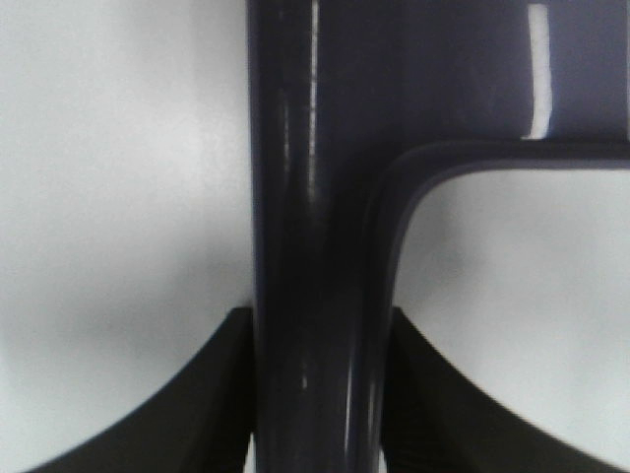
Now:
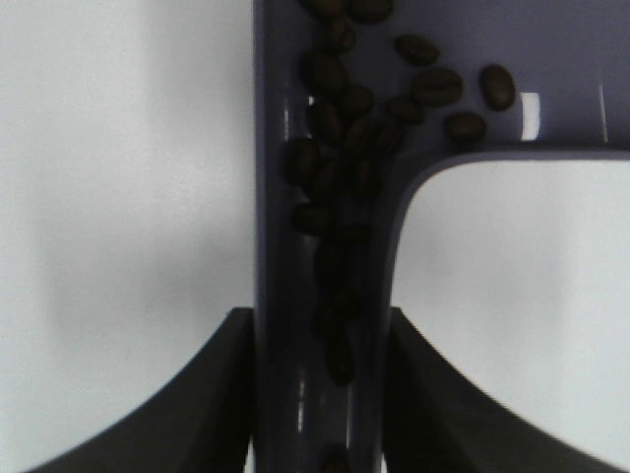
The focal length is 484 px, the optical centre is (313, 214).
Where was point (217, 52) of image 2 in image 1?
out of view
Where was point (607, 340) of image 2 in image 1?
out of view
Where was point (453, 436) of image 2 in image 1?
on the gripper
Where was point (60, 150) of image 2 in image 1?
[40, 82]
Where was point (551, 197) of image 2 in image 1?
out of view
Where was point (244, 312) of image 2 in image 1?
on the gripper
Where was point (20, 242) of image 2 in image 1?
out of view
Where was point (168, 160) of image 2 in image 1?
[187, 97]
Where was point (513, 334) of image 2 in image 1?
out of view
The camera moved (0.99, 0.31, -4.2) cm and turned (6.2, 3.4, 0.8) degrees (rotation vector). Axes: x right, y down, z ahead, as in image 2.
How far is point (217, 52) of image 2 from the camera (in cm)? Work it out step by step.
Same point in image 1: out of view, so can't triangulate
Depth ≈ 15.0 cm
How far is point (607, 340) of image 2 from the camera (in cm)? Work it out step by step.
Same point in image 1: out of view, so can't triangulate
Depth ≈ 18.1 cm
